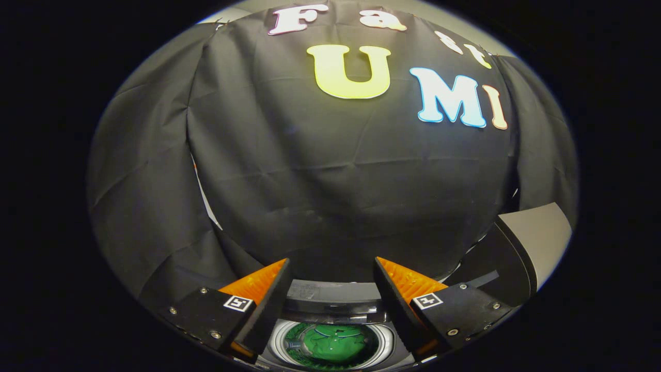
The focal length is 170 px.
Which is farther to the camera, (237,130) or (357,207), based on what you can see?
(357,207)

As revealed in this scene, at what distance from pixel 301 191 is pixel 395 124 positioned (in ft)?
1.503

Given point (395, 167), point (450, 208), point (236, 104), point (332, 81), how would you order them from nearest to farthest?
point (236, 104)
point (332, 81)
point (395, 167)
point (450, 208)

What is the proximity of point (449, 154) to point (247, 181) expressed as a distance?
81.1cm

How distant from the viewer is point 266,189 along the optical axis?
1.941ft

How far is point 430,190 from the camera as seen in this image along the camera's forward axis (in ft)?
2.124

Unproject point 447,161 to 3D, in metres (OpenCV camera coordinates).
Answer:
(0.473, -0.149, 0.591)

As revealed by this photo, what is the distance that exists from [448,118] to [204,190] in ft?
3.338

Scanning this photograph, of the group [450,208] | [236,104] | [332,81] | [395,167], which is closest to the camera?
[236,104]

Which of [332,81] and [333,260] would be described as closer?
[332,81]

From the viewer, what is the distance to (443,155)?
0.581 m

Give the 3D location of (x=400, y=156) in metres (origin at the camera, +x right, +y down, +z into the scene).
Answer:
(0.246, -0.159, 0.595)

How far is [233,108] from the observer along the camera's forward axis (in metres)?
0.428

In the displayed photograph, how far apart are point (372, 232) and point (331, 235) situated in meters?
0.184

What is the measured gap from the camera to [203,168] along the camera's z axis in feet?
1.517

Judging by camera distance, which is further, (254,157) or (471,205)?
(471,205)

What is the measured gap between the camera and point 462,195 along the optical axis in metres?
0.647

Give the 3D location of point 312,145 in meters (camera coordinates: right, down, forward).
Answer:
(-0.078, -0.186, 0.557)

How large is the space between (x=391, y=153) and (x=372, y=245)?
485mm

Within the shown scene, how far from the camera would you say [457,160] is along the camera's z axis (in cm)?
58.3

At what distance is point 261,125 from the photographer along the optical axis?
493 millimetres

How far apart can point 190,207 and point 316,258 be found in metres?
0.612

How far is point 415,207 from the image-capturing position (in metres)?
0.679
